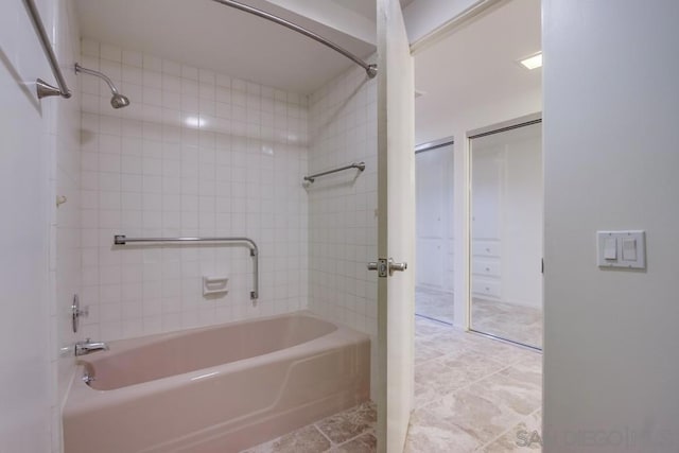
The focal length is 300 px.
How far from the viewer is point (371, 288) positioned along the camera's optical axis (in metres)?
1.95

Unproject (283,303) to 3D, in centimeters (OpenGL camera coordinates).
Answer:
(-46, -64, -247)

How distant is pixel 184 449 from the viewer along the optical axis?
1314 mm

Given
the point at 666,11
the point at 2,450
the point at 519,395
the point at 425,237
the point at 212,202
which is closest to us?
the point at 2,450

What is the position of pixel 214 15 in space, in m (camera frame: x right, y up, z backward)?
(-0.67, 1.13, -1.60)

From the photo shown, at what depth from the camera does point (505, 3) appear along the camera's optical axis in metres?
1.28

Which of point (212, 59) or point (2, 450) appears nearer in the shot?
point (2, 450)

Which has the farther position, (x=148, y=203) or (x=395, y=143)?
(x=148, y=203)

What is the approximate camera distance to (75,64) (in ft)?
5.09

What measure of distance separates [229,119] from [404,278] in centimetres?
175

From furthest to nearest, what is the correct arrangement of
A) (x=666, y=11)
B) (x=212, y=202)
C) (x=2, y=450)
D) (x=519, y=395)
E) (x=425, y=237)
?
(x=425, y=237), (x=212, y=202), (x=519, y=395), (x=666, y=11), (x=2, y=450)

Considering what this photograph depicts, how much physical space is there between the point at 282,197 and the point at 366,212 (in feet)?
2.76

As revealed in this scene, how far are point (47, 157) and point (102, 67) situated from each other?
1175 mm

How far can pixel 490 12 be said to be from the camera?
4.44ft

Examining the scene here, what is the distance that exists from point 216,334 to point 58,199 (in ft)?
4.38

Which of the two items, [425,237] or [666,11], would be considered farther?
[425,237]

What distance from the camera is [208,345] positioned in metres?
2.09

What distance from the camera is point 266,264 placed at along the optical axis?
241 centimetres

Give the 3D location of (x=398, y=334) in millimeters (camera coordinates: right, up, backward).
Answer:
(254, -468, -1286)

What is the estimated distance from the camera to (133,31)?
5.65 feet

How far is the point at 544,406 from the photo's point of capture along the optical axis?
100 centimetres

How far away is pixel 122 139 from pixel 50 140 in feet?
3.12

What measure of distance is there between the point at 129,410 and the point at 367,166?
1741 mm
